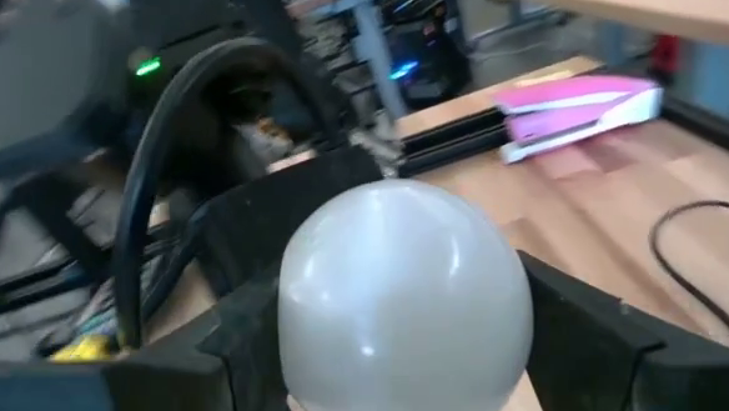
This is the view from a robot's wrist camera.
Depth-wise, how much farther is the surface at (249, 10) than the bulb at pixel (400, 301) in centimetres? Answer: Approx. 32.4 centimeters
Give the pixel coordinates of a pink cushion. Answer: No pink cushion visible
